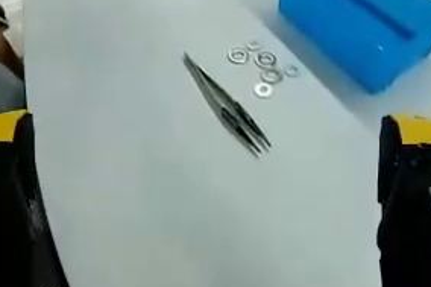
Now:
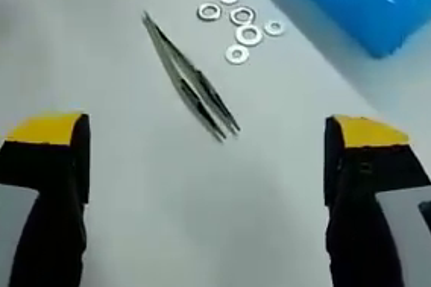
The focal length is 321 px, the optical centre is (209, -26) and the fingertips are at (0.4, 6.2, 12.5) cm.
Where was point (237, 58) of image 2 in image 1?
[264, 93]
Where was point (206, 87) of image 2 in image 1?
[242, 114]
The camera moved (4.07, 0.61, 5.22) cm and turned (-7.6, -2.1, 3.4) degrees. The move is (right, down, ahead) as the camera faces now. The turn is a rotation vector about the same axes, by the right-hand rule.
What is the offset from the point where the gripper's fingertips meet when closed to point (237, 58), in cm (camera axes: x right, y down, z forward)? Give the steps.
Same point in image 1: (264, 93)
Lens distortion: too large to triangulate
Depth by eye ≈ 20.9 cm
Right of the camera ≈ 1.9 cm
Down from the camera ≈ 5.7 cm
Offset = (right, down, depth) - fingertips = (1.9, 5.7, 20.9) - (0.4, 6.2, 12.5) = (1.5, -0.5, 8.4) cm
Is that point where the fingertips would close? no
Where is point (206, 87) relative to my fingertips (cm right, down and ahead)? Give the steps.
Same point in image 1: (242, 114)
Lens distortion: too large to triangulate
Depth by eye ≈ 19.1 cm
Right of the camera ≈ -0.2 cm
Down from the camera ≈ 7.1 cm
Offset = (right, down, depth) - fingertips = (-0.2, 7.1, 19.1) - (0.4, 6.2, 12.5) = (-0.6, 0.9, 6.6) cm
Is that point where the fingertips would close? no
